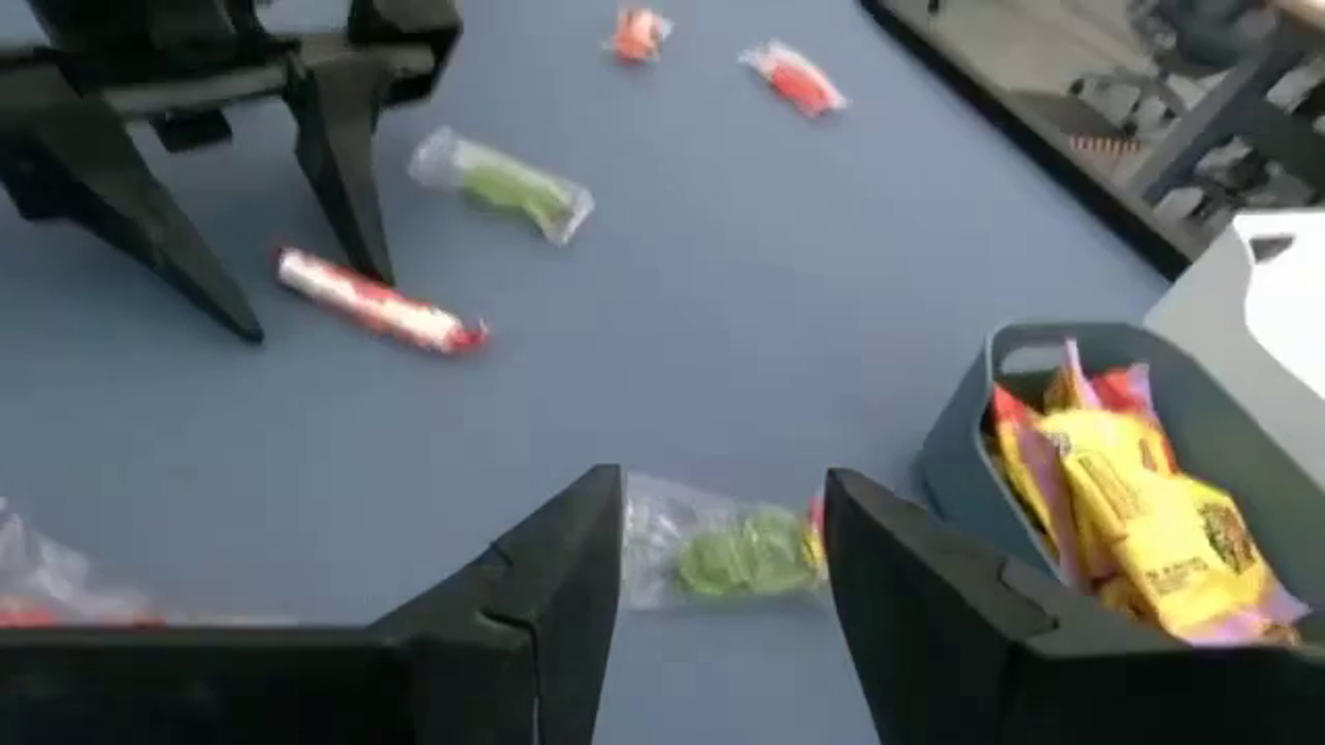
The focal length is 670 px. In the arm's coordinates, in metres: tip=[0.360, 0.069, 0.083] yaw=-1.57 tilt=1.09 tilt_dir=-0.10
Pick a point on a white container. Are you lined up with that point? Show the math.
White container: at (1239, 311)
Spot straight below the gripper: (640, 674)
Error right in the picture ~ 0.244 m
Error up in the picture ~ 0.147 m
Picture right, in the arm's axes = (cos(yaw), sin(yaw)) = (cos(-1.57), sin(-1.57)) = (0.001, -1.000)
Picture up, in the arm's axes = (-sin(yaw), cos(yaw)) = (1.000, 0.001)
Move = error right * picture right + error up * picture up = 0.244 * (0.001, -1.000) + 0.147 * (1.000, 0.001) = (0.147, -0.244) m
New position = tip + move = (0.360, 0.069) + (0.147, -0.244) = (0.507, -0.175) m
Distance to move = sqrt(0.147**2 + (-0.244)**2) = 0.285 m
Lined up (within 0.02 m)? 0.285 >= 0.02, so no
